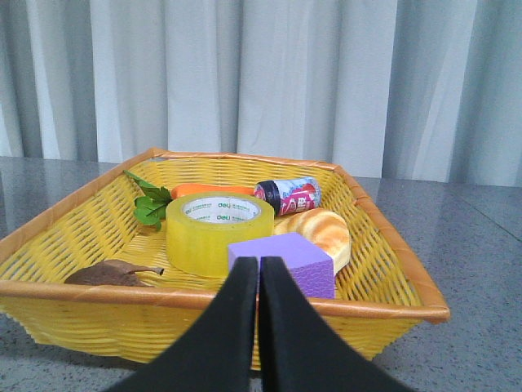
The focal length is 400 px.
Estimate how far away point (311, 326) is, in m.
0.077
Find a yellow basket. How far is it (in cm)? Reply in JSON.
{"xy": [387, 293], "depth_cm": 28.4}
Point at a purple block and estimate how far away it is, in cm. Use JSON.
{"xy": [311, 265], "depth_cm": 26.4}
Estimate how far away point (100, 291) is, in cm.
21.0
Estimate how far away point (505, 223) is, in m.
0.563
